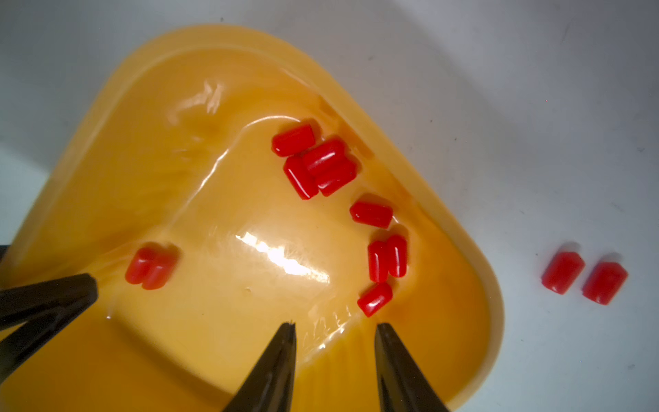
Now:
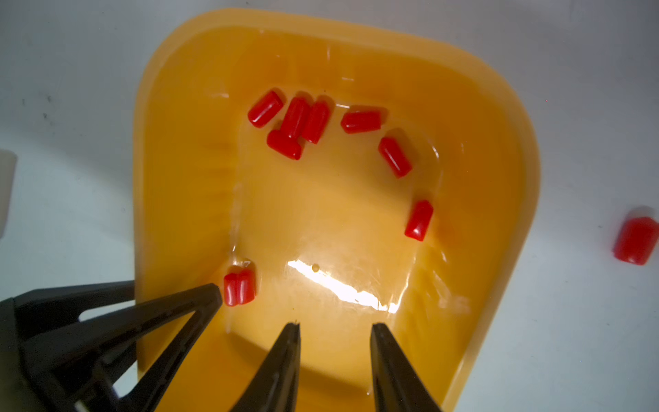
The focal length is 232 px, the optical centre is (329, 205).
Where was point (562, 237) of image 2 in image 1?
[504, 259]
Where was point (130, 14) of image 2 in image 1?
out of view
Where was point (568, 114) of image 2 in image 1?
[537, 145]
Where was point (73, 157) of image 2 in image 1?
out of view
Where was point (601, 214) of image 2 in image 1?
[540, 244]
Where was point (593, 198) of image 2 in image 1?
[538, 229]
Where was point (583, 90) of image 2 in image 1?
[554, 125]
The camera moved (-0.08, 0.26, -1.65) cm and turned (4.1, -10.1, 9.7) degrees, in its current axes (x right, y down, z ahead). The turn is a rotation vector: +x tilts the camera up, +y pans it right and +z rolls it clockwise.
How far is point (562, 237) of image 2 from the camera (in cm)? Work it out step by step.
In image 1: (504, 259)
Lens distortion: small
Corrected for the turn = (504, 259) rotated by (-4.1, 10.1, -9.7) degrees = (593, 248)
Shift in x = 593 − 562 = 31 px
Pixels from centre = 593 − 329 = 264 px
Depth = (focal length × move right − pixels from centre × move ahead) ÷ shift = (232 × (-0.08) − 264 × (-1.65)) ÷ 31 = (-18.56 − (-435.6)) ÷ 31 = 417.04 ÷ 31 = 13.5 cm
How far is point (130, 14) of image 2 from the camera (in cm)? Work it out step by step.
In image 1: out of view, so can't triangulate
Depth by eye ≈ 15.4 cm
